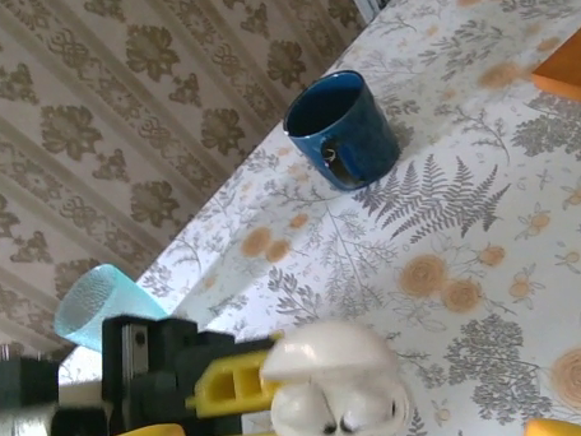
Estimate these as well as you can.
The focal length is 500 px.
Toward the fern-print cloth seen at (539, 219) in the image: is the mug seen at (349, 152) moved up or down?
down
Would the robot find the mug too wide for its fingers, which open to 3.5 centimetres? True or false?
true
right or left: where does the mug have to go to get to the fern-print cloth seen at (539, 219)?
right
